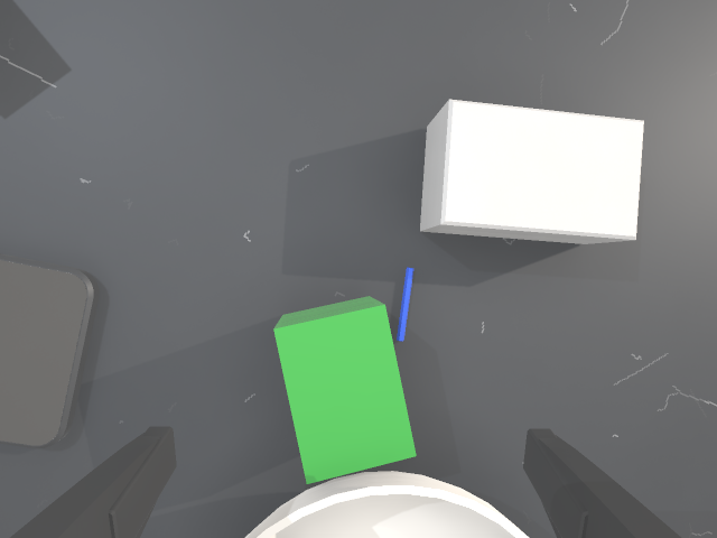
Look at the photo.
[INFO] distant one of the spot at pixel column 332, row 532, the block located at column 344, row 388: The spot at pixel column 332, row 532
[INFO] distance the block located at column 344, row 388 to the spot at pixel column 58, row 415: 12 cm
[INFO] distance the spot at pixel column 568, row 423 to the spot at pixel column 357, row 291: 12 cm
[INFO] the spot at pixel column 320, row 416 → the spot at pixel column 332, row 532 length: 8 cm
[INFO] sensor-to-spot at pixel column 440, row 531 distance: 20 cm
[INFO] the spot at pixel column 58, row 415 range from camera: 18 cm
